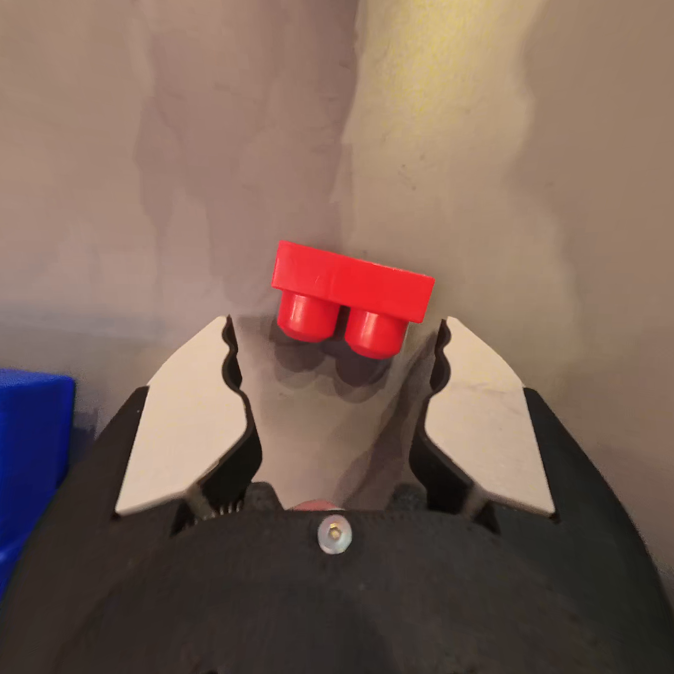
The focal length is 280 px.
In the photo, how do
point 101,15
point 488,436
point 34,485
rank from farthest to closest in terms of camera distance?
point 101,15
point 34,485
point 488,436

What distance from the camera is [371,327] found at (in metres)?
0.117

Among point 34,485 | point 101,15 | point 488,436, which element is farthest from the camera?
point 101,15

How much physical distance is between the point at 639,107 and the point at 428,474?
0.660 feet

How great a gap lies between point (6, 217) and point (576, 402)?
307mm

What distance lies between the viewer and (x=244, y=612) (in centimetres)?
4.1

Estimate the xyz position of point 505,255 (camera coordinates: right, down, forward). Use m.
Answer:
(0.085, -0.041, 0.142)

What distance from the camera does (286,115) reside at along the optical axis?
0.140m

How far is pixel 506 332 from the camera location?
0.145m

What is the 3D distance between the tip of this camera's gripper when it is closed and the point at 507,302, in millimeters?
87

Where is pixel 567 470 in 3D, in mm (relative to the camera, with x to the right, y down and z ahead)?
(51, 30, 63)

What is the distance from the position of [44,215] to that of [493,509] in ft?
0.730

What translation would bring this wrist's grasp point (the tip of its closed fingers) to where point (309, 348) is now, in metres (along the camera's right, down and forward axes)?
(-0.014, 0.016, 0.004)

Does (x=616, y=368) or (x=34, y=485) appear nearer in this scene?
(x=34, y=485)

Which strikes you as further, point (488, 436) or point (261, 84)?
point (261, 84)

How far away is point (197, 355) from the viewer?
0.097 metres

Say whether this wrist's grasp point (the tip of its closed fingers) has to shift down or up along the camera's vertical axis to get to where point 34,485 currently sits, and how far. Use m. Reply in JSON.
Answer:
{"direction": "down", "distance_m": 0.072}

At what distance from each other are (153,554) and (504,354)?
155 millimetres

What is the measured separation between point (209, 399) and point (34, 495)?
0.108 metres

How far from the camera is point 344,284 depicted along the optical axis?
11.1 cm

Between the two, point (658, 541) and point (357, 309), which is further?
point (658, 541)

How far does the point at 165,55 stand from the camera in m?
0.138

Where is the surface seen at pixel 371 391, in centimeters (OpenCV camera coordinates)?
(1.8, 2.8, 14.8)

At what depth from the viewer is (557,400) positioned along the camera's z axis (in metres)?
0.146

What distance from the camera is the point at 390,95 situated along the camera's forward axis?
0.138 m

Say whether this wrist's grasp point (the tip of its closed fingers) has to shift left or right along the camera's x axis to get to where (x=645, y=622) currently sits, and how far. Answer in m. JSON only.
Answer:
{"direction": "right", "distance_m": 0.047}

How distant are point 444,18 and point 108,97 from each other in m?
0.168
